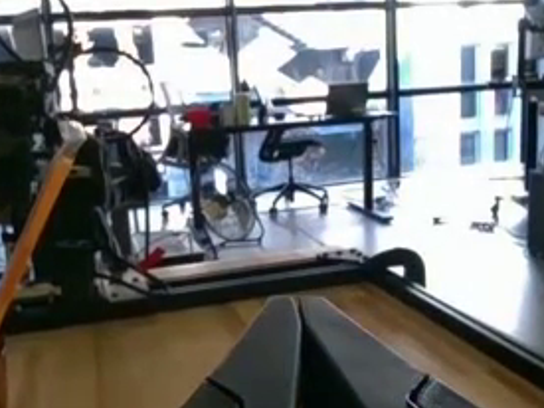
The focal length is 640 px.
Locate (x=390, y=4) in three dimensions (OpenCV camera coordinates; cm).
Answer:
(85.6, -143.9, 474.6)

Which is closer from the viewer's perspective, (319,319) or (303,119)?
(319,319)

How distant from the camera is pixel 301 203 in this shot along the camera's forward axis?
484.5 cm

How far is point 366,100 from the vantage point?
4.39 metres

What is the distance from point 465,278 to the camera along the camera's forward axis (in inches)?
127.33

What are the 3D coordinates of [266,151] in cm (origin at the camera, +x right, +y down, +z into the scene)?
(-4.4, -34.5, 429.7)

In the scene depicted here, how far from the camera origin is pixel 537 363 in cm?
54.9

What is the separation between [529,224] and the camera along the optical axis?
362.1 centimetres

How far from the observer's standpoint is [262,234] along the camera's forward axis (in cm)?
406.6

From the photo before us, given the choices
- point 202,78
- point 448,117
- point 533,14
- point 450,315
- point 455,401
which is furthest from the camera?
point 448,117

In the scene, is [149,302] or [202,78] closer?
[149,302]

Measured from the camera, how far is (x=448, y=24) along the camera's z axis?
4.87 m

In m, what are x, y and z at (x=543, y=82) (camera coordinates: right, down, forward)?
(1.625, -0.729, 3.942)

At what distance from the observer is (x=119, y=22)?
429.6 cm

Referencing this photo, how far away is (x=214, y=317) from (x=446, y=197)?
163.24 inches

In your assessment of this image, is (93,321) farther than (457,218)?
No

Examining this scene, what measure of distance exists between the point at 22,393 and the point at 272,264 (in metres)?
0.38

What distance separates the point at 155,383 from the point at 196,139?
3.41 meters

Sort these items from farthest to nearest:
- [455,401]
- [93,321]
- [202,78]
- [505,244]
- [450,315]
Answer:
[202,78] > [505,244] > [93,321] > [450,315] > [455,401]

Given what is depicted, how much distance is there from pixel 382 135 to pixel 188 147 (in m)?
1.67

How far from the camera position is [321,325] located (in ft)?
0.30

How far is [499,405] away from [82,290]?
1.503ft

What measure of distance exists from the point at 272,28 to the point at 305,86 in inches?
18.39
